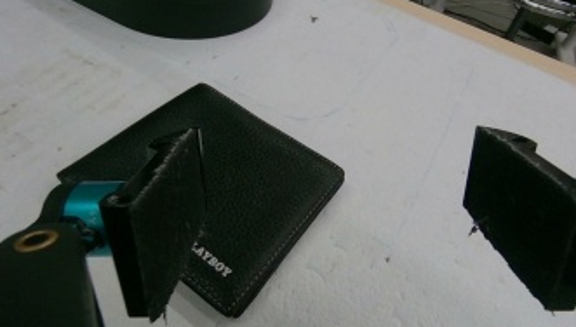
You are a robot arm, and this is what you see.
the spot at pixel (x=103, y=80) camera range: 10.1 inches
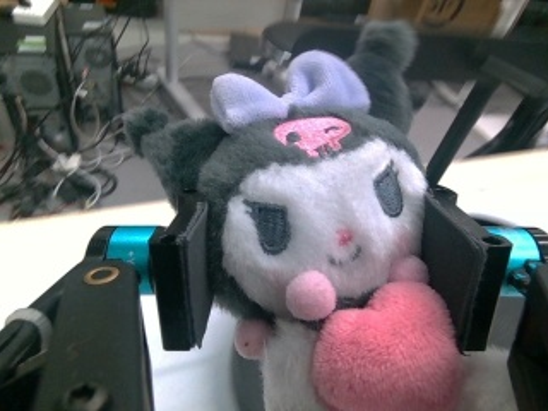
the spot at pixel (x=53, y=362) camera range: 2.0 inches
